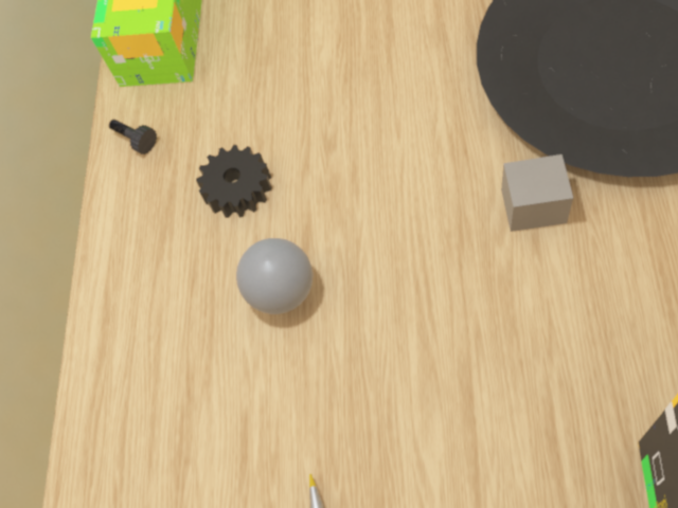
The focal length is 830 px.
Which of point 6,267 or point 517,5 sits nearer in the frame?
point 517,5

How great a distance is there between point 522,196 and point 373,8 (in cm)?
25.6

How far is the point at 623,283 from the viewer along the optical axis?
0.606 m

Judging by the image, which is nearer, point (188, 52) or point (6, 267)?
point (188, 52)

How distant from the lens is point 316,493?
1.826ft

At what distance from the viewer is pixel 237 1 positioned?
30.64 inches

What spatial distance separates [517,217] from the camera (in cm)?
61.7

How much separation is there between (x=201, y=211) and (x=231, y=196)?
0.115 feet

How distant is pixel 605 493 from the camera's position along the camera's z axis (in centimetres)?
54.3

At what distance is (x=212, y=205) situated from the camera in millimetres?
667

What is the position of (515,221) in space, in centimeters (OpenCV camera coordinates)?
(13.3, -2.4, 62.2)

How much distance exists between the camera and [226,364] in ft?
2.028

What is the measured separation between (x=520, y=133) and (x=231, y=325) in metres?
0.272

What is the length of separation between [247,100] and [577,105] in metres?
0.281

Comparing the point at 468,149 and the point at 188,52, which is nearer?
the point at 468,149

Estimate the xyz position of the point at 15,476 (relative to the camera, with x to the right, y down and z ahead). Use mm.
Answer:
(-364, 251, 934)

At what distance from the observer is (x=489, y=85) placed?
0.678 meters
